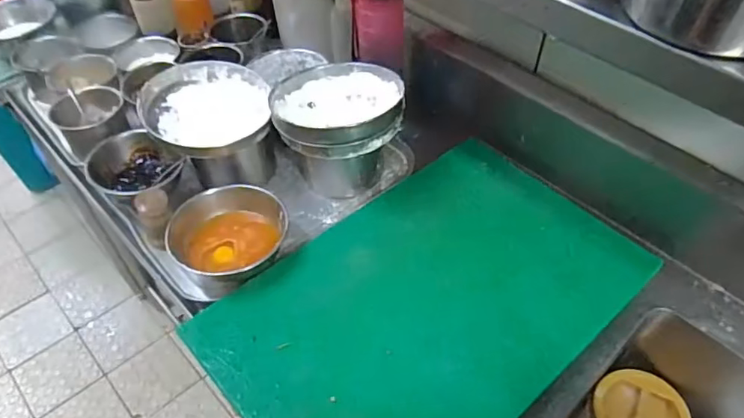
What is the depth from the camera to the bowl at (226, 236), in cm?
78.2
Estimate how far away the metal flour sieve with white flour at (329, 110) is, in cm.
83.1
